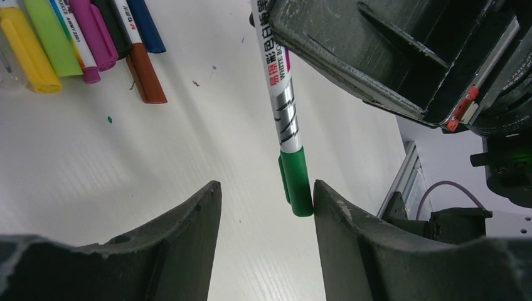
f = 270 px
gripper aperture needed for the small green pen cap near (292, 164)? 12 millimetres
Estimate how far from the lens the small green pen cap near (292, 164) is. 123 millimetres
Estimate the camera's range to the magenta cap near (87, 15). 158 millimetres
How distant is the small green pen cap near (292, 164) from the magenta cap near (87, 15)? 150 millimetres
